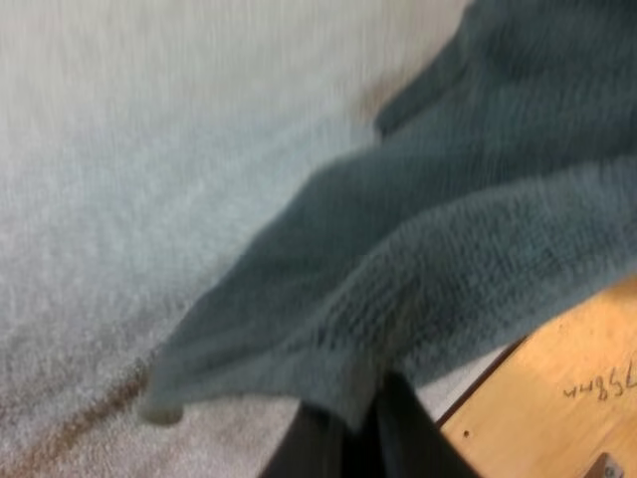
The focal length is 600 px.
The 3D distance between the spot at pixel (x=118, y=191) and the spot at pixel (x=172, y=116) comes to 6.1 centimetres.
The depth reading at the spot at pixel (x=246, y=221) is 39.9 centimetres.
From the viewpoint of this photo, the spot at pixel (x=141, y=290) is 37.7 centimetres away.
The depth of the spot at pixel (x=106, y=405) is 36.2 centimetres.
